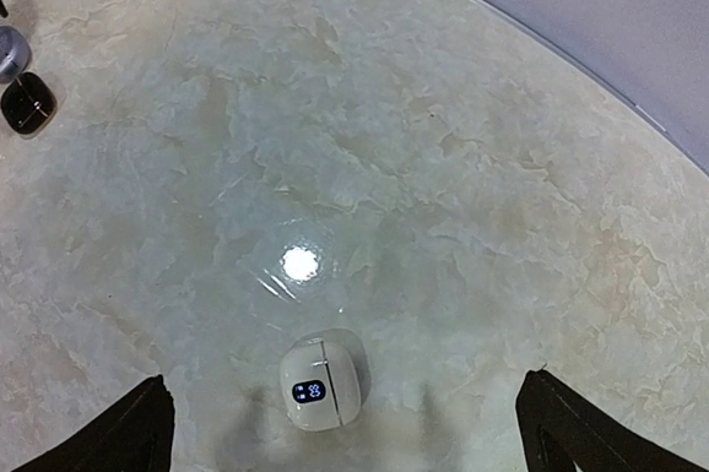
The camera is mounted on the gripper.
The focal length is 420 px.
The distance from the fingertips to the white charging case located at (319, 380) is 13.7 cm.
